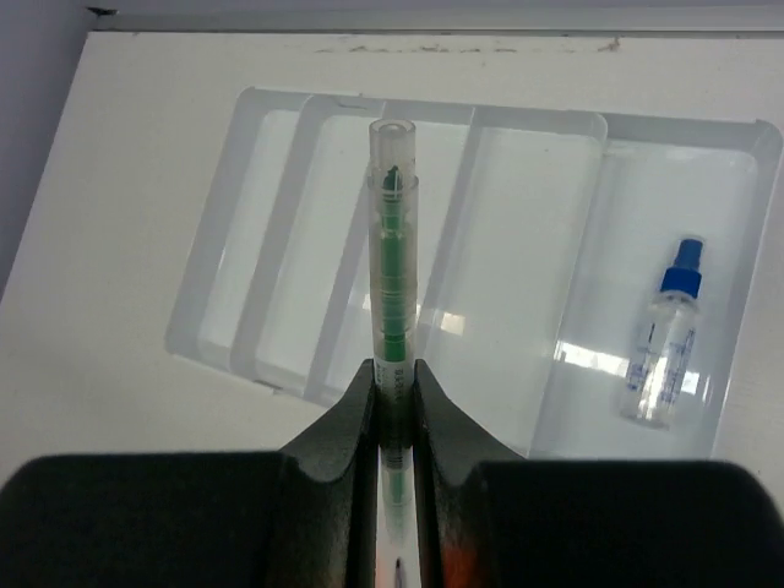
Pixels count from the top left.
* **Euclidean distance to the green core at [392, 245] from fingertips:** 0.063 meters
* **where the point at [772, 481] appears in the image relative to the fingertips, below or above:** below
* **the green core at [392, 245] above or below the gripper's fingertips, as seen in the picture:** above
